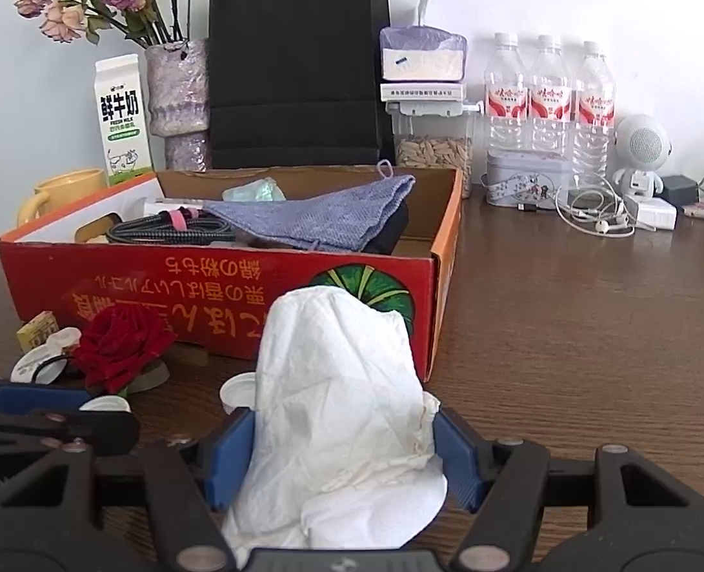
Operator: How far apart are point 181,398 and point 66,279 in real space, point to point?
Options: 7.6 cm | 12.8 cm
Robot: 12.8 cm
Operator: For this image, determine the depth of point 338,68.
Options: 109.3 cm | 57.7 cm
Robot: 57.7 cm
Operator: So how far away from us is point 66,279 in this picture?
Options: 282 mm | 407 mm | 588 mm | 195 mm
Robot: 282 mm
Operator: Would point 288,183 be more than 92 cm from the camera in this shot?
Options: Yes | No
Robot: No
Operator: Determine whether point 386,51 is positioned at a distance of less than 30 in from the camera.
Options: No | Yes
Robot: Yes
